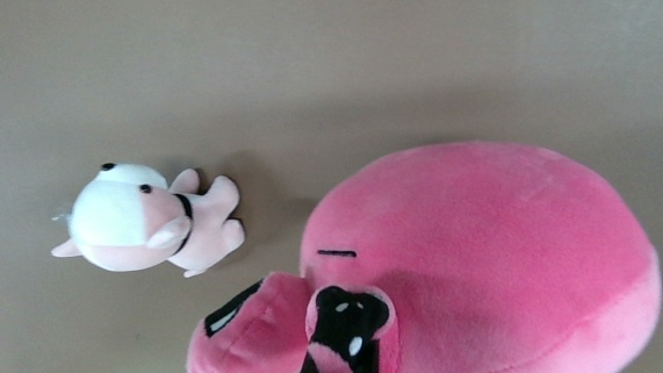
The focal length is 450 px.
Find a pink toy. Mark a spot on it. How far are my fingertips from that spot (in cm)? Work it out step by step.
Where the fingertips would meet: at (344, 358), depth ≈ 16.4 cm
Pink toy: at (512, 267), depth ≈ 18.5 cm
Ahead = object depth - fingertip depth = 18.5 - 16.4 = 2.1 cm
Right of the fingertips ≈ 6.8 cm
Down from the fingertips ≈ -3.0 cm
Straight-line distance = sqrt(ahead^2 + right^2 + down^2) = sqrt(2.1^2 + 6.8^2 + (-3.0)^2) = 7.7 cm
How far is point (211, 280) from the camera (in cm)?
62.3
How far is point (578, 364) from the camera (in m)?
0.171
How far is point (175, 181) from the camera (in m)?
0.556
